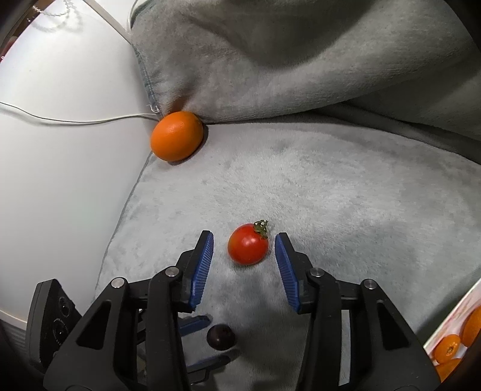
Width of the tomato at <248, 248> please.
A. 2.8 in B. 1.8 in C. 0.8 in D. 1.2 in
D.
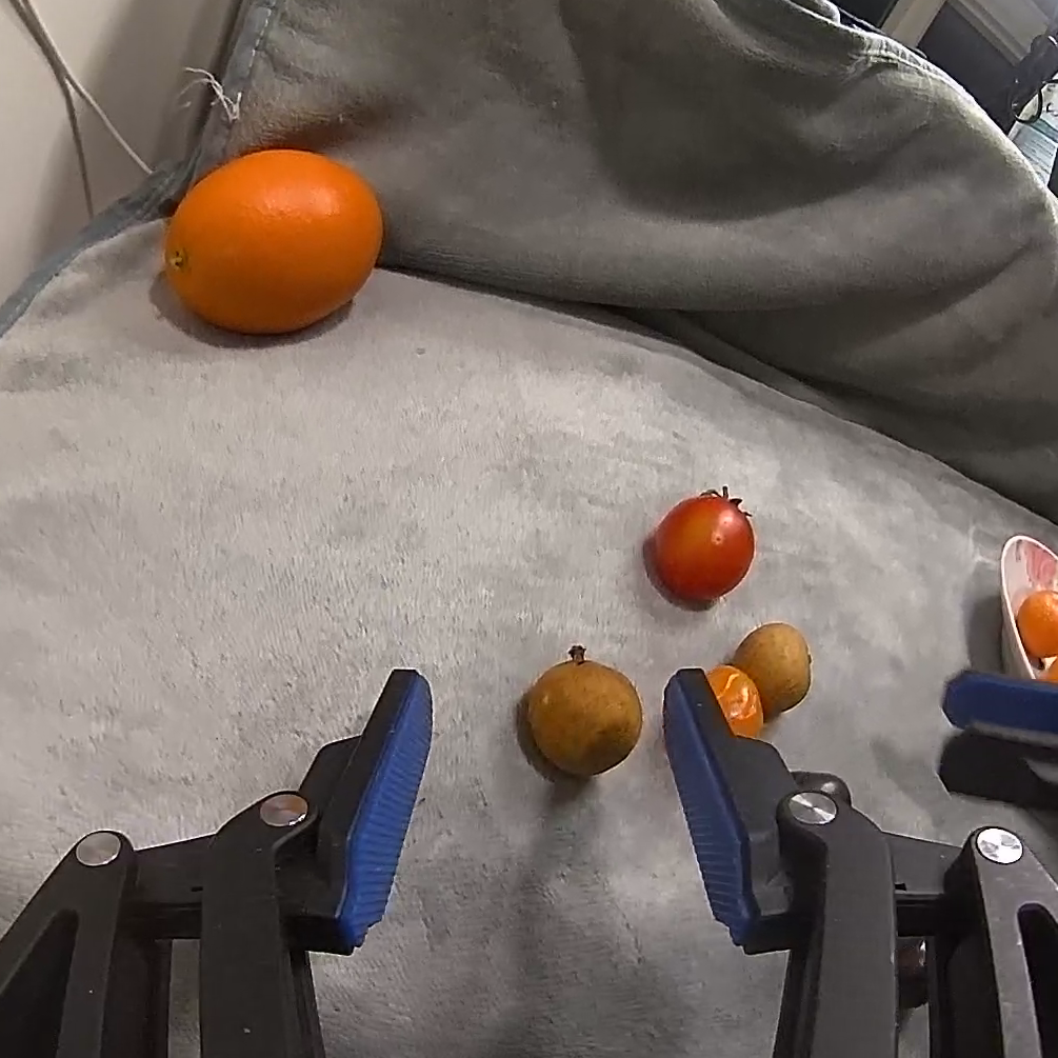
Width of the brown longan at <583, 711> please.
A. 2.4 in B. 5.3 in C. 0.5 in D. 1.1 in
D.
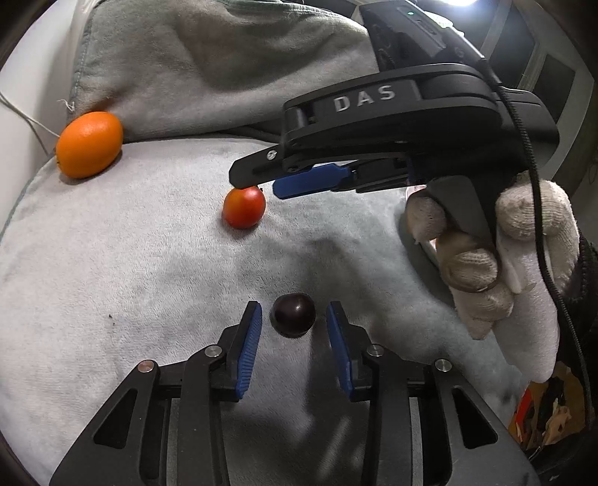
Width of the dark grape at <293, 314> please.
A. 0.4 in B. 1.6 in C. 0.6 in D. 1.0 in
D.
